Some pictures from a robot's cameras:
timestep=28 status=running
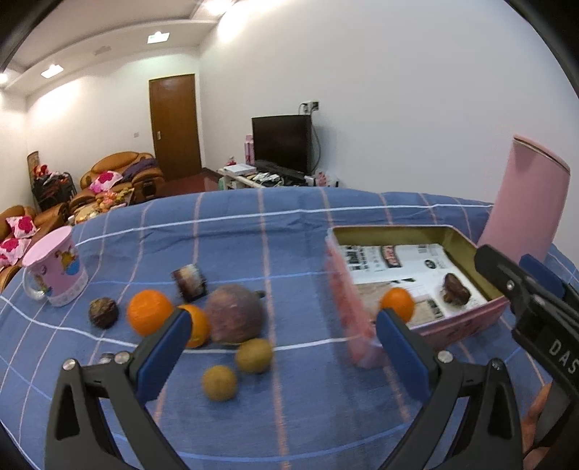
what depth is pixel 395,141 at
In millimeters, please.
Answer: 1013 mm
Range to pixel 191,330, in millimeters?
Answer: 102 mm
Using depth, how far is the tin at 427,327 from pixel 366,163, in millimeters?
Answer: 1320 mm
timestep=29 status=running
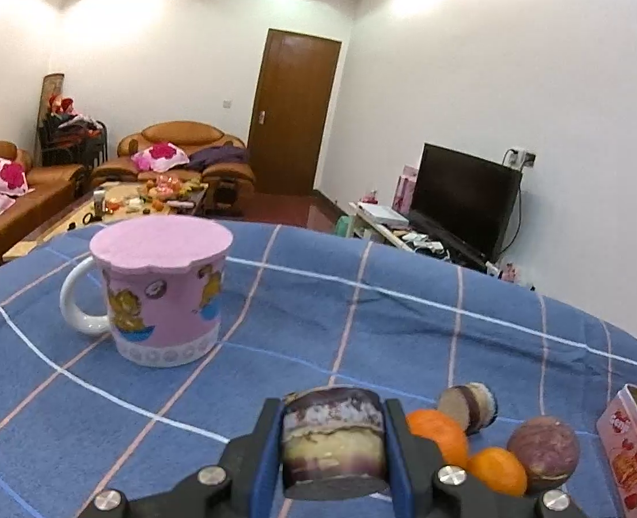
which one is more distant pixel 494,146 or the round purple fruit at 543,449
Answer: pixel 494,146
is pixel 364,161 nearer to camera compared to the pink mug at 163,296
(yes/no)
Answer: no
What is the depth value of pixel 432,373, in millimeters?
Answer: 255 mm
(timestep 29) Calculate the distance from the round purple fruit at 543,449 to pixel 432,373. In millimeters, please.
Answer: 114 mm
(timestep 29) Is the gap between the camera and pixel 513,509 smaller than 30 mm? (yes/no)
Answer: no
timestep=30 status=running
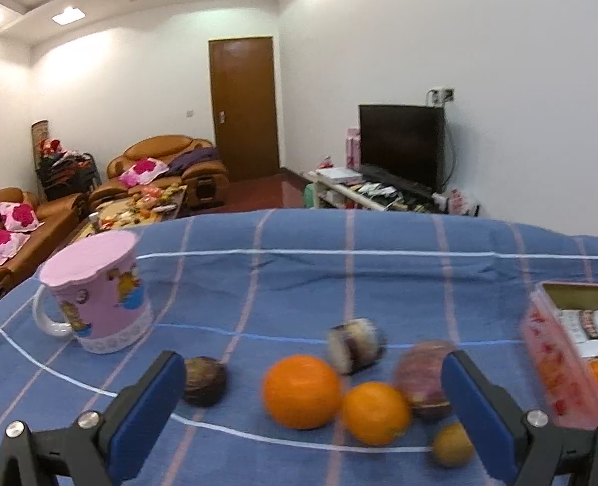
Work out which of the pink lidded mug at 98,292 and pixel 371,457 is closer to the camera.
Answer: pixel 371,457
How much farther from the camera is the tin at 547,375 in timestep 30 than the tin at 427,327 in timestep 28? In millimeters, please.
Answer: 27 mm
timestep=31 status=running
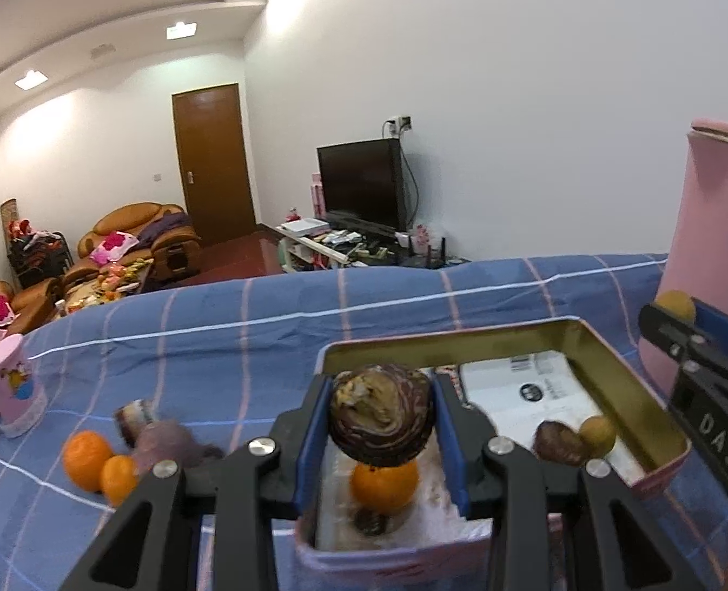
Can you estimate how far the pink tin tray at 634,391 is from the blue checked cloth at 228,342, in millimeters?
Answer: 312 mm
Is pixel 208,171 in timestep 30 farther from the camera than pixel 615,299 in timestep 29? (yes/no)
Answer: yes
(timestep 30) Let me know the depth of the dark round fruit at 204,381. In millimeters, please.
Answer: 175 mm
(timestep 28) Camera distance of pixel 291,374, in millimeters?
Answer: 150 mm
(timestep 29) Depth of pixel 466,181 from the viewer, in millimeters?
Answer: 1659 mm
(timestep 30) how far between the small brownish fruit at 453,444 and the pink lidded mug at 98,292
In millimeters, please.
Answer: 265 mm
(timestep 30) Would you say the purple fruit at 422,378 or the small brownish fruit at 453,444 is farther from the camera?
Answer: the purple fruit
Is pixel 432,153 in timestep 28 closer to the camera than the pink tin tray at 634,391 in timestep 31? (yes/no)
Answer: no
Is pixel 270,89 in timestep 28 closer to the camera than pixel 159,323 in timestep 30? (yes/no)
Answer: no
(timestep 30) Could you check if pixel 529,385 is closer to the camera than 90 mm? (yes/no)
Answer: no
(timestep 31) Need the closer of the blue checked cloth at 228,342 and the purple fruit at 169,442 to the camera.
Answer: the purple fruit
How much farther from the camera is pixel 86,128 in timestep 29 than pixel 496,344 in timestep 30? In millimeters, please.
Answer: 2772 mm
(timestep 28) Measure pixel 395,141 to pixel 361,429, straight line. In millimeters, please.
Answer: 1289 mm
